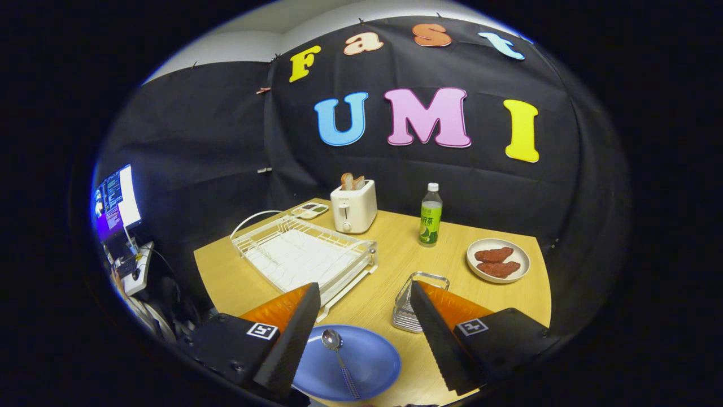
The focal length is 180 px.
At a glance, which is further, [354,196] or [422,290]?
[354,196]

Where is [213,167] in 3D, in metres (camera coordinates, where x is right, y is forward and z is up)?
(-0.899, 0.771, 0.296)

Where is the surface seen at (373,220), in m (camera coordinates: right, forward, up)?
(0.028, 0.759, -0.045)

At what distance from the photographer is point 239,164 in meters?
0.92

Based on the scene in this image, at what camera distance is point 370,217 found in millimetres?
695

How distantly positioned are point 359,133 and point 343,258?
2.064 feet

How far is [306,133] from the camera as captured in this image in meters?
0.92

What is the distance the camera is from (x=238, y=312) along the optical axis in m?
0.29

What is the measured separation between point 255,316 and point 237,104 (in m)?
1.34

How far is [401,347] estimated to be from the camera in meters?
0.24

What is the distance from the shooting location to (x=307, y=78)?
76.7 cm

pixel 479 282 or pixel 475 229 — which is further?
pixel 475 229

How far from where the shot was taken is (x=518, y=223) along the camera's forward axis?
595 millimetres

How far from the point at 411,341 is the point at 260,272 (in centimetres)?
41.2

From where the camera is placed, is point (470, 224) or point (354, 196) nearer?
point (354, 196)

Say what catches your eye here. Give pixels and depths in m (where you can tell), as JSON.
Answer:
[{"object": "plate", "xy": [361, 367]}, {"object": "spoon", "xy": [335, 345], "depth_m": 0.228}, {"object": "table", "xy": [390, 254], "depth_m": 0.528}]

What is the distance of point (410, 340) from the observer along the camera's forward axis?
0.826 ft

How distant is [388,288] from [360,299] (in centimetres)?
7.2
